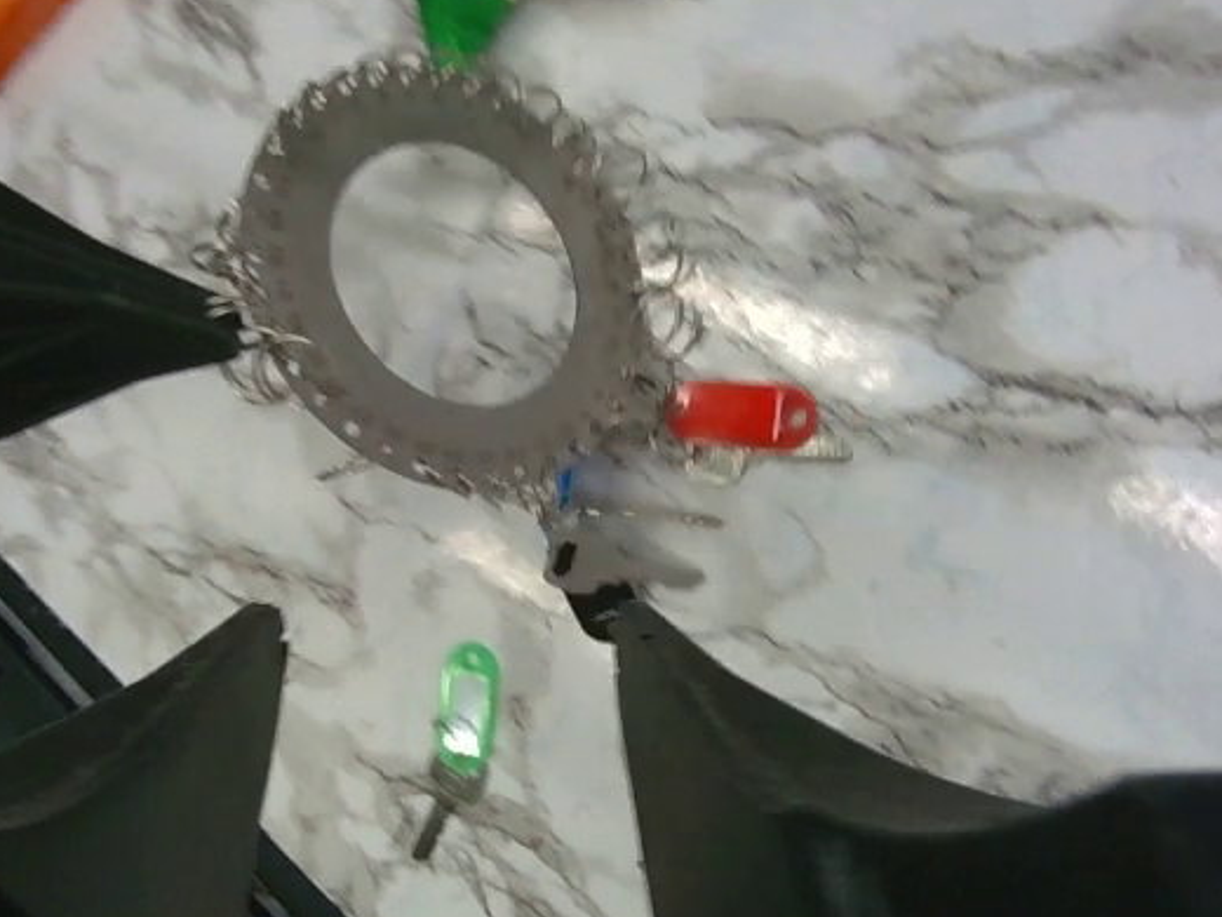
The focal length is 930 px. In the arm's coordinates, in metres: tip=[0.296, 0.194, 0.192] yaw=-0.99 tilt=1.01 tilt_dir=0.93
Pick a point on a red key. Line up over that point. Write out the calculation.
Red key: pixel (715, 412)
Spot straight below the gripper: (732, 576)
Gap right in the picture: about 0.003 m
Gap up in the picture: about 0.052 m
Picture right, in the arm's axes = (cos(yaw), sin(yaw)) = (cos(-0.99), sin(-0.99)) = (0.549, -0.836)
Picture up, in the arm's axes = (-sin(yaw), cos(yaw)) = (0.836, 0.549)
Move = gap right * picture right + gap up * picture up = 0.003 * (0.549, -0.836) + 0.052 * (0.836, 0.549) = (0.045, 0.026) m
New position = tip + move = (0.296, 0.194) + (0.045, 0.026) = (0.341, 0.220) m
Distance to move = sqrt(0.045^2 + 0.026^2) = 0.052 m
Lined up to begin with (within 0.02 m)? 0.052 >= 0.02, so no
